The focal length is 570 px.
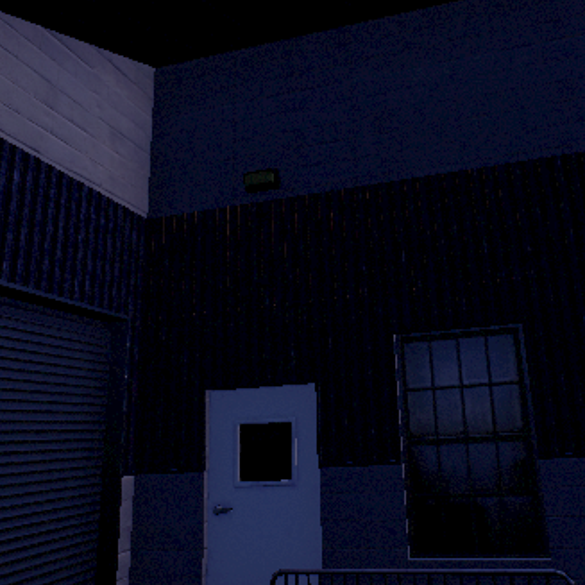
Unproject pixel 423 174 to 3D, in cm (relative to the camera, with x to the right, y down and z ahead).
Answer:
(170, -153, 715)

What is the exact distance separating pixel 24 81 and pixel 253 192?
2.90m

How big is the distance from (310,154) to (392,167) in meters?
1.19

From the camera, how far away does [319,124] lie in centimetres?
787

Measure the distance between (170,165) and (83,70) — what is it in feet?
5.44

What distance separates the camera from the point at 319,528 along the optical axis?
6.78m

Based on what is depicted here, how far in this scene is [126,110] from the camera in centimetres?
836

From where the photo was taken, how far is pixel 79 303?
276 inches

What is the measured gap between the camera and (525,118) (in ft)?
22.3

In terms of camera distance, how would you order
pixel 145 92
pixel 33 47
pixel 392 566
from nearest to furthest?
pixel 392 566 → pixel 33 47 → pixel 145 92

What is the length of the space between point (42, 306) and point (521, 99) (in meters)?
6.28

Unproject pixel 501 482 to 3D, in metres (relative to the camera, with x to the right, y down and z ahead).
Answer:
(2.35, 2.10, 6.18)

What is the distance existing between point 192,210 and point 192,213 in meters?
0.05

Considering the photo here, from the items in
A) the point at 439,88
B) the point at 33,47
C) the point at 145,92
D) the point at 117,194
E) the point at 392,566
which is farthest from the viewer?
the point at 145,92

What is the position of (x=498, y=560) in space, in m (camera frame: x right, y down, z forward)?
(2.20, 2.84, 5.91)

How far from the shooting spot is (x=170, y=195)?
27.9 ft

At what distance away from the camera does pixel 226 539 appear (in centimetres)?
717

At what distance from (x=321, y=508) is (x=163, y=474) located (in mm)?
2131

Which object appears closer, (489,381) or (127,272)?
(489,381)

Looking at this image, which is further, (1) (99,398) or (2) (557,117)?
(1) (99,398)

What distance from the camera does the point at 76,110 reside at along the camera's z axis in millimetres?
7404

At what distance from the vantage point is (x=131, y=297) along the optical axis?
8.04m
